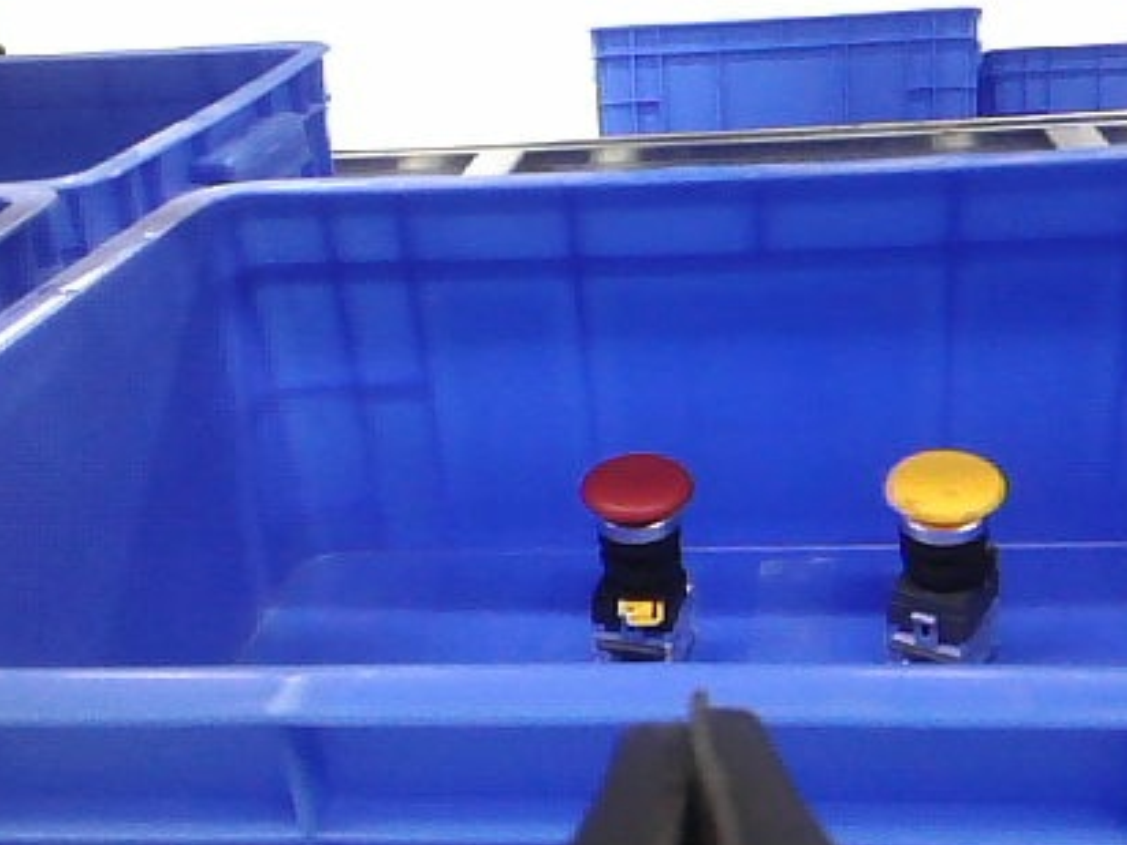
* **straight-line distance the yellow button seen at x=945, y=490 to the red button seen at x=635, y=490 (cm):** 10.2
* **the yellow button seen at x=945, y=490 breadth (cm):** 3.9
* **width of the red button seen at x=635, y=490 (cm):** 3.8
